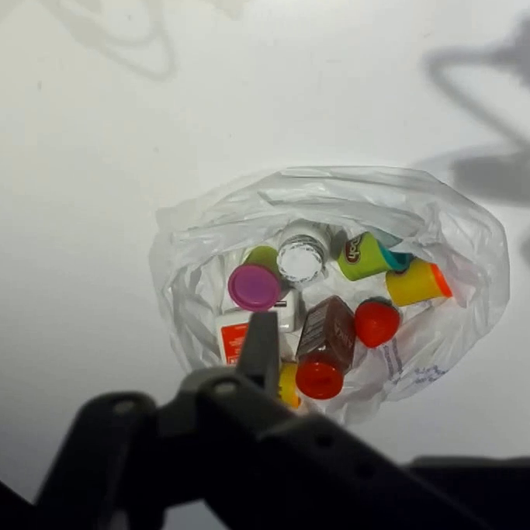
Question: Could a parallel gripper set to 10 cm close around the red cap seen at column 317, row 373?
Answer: yep

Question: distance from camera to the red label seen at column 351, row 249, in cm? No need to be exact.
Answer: Maybe 56 cm.

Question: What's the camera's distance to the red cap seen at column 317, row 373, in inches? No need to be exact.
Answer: 20 in.

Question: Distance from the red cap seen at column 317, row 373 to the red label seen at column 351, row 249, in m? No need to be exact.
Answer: Somewhere around 0.13 m.

